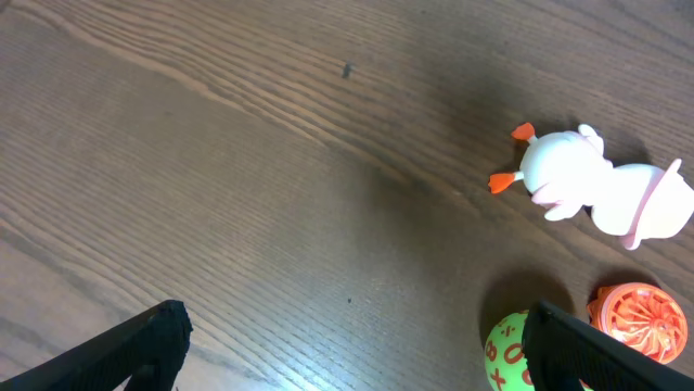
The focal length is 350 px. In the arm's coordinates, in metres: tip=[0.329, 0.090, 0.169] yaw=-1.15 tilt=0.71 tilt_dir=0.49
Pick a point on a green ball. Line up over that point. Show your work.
Green ball: pixel (504, 358)
Where the gripper would land: (361, 299)
Offset right in the picture ≈ 0.086 m
Offset up in the picture ≈ -0.032 m
Picture right, in the arm's axes = (cos(yaw), sin(yaw)) = (cos(-1.15), sin(-1.15)) = (0.408, -0.913)
Picture up, in the arm's axes = (-sin(yaw), cos(yaw)) = (0.913, 0.408)
Move = offset right × picture right + offset up × picture up = 0.086 × (0.408, -0.913) + (-0.032) × (0.913, 0.408) = (0.006, -0.092) m
Target = tip + move = (0.329, 0.090) + (0.006, -0.092) = (0.335, -0.002) m
Length of the move = √(0.006² + (-0.092)²) = 0.092 m
Lined up before moving (within 0.02 m)? 0.092 ≥ 0.02, so no
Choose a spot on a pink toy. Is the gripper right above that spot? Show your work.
Pink toy: pixel (640, 196)
Where the gripper would land: (361, 299)
Offset right in the picture ≈ 0.182 m
Offset up in the picture ≈ 0.067 m
Picture right, in the arm's axes = (cos(yaw), sin(yaw)) = (cos(-1.15), sin(-1.15)) = (0.408, -0.913)
Picture up, in the arm's axes = (-sin(yaw), cos(yaw)) = (0.913, 0.408)
Move = offset right × picture right + offset up × picture up = 0.182 × (0.408, -0.913) + 0.067 × (0.913, 0.408) = (0.135, -0.139) m
Target = tip + move = (0.329, 0.090) + (0.135, -0.139) = (0.464, -0.049) m
Length of the move = √(0.135² + (-0.139)²) = 0.194 m
Lined up (within 0.02 m)? 0.194 ≥ 0.02, so no
